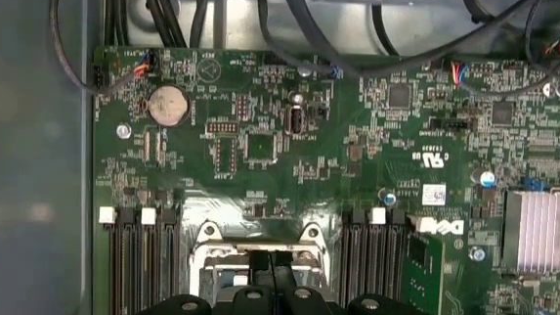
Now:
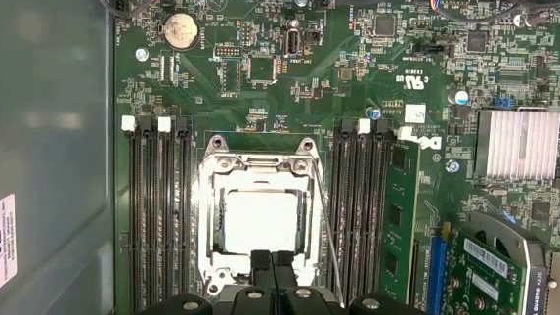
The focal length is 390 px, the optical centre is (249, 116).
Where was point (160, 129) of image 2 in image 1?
[144, 222]
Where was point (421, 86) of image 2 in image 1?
[441, 164]
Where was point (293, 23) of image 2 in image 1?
[296, 99]
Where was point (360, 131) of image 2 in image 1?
[373, 221]
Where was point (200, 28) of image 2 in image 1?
[191, 102]
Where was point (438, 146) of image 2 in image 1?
[460, 230]
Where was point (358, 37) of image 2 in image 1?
[369, 110]
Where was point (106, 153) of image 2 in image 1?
[82, 245]
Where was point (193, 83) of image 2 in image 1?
[183, 163]
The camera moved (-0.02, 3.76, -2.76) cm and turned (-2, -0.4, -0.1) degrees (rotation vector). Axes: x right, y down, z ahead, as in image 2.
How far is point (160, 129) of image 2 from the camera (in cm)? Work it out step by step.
In image 1: (144, 222)
Lens distortion: small
With the camera's turn undone = (144, 222) rotated by (2, 0.4, 0.1) degrees = (148, 207)
Parallax in y = 207 - 129 = 78 px
Pixels from centre = 207 - 116 = 91 px
Depth = (focal length × move down - pixels from centre × move ahead) / parallax = (390 × 3.76 - 91 × (-2.76)) / 78 = (1466.4 - (-251.16)) / 78 = 1717.56 / 78 = 22.0 cm
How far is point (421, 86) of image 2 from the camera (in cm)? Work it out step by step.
In image 1: (441, 164)
Lens distortion: small
With the camera's turn undone = (441, 164) rotated by (2, 0.4, 0.1) degrees = (444, 151)
Parallax in y = 151 - 86 = 65 px
Pixels from centre = 151 - 116 = 35 px
Depth = (focal length × move down - pixels from centre × move ahead) / parallax = (390 × 3.76 - 35 × (-2.76)) / 65 = (1466.4 - (-96.6)) / 65 = 1563 / 65 = 24.0 cm
